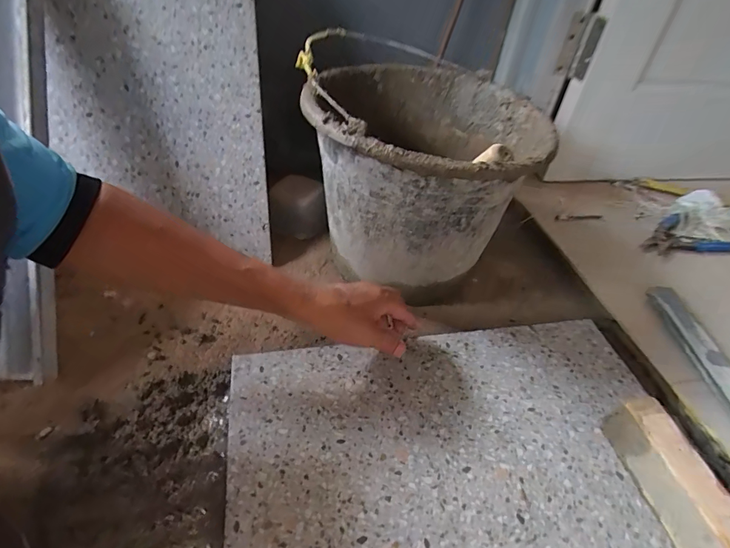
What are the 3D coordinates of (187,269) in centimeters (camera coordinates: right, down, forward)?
(-17.1, -0.4, 41.8)

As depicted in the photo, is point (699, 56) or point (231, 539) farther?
point (699, 56)

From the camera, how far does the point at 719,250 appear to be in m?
0.781

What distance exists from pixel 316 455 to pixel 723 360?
519 millimetres

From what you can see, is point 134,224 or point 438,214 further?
point 438,214

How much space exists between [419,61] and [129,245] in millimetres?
532

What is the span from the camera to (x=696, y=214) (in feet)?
2.816

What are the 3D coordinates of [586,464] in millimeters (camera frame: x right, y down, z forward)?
(235, 202, 462)

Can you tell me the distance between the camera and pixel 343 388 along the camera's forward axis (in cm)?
51.0

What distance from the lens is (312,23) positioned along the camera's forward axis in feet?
2.257

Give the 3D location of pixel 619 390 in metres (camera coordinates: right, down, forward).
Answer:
(0.316, 0.144, 0.538)

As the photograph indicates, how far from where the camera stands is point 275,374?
0.517 meters

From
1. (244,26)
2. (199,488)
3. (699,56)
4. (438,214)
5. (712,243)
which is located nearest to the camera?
(199,488)

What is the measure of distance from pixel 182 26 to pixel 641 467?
76.9 cm

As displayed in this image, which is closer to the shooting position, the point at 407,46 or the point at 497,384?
the point at 497,384

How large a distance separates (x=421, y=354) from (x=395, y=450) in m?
0.134

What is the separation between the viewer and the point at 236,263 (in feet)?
1.370

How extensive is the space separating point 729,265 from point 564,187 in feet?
1.057

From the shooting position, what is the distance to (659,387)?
0.555m

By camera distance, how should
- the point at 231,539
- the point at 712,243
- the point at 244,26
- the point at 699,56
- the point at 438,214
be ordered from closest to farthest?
the point at 231,539 → the point at 438,214 → the point at 244,26 → the point at 712,243 → the point at 699,56

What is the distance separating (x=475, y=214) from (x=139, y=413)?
453 mm

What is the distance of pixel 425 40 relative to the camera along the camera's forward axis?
64.4cm

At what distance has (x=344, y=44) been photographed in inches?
26.23
